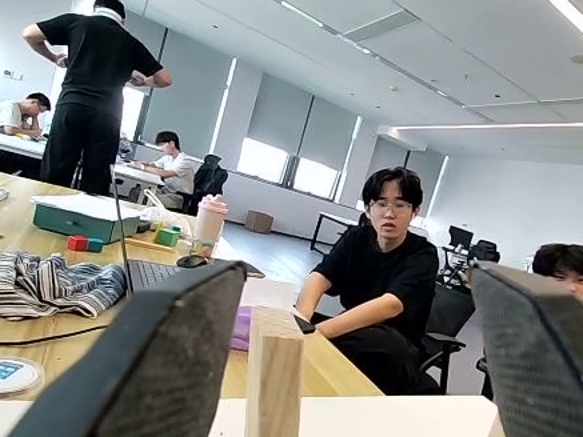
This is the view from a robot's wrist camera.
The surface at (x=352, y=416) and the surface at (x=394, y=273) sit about 846 mm from each other.
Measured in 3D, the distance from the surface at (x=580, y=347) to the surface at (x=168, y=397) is 64 mm.
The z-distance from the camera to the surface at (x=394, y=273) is 1339 mm.
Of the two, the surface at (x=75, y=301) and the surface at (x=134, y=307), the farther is the surface at (x=75, y=301).
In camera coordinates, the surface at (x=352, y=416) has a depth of 541 mm.
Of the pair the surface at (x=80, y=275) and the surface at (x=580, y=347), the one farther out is the surface at (x=80, y=275).
